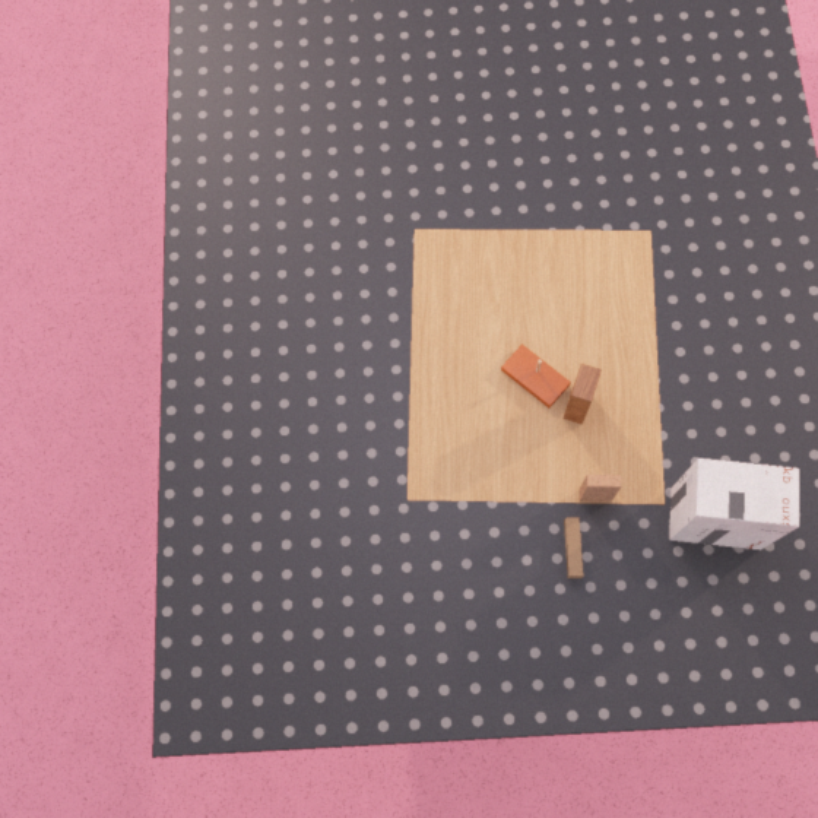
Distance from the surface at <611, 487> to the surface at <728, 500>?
About 12.2 centimeters
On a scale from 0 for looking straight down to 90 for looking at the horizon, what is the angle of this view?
About 18 deg
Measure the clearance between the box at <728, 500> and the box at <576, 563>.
About 9.8 centimeters
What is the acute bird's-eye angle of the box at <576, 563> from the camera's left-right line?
About 89 deg
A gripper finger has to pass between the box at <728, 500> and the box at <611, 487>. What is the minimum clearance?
About 6.5 centimeters
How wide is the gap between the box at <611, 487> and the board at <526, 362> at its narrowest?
About 9.9 centimeters
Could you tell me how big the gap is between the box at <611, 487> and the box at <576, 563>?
About 2.2 centimeters
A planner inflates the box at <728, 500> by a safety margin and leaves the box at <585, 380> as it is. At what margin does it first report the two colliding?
About 12.0 centimeters
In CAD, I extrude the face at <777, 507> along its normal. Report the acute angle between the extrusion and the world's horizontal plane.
About 90 deg
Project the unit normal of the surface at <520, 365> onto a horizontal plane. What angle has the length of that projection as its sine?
About 0 deg
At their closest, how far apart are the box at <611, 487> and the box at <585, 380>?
About 7.5 centimeters
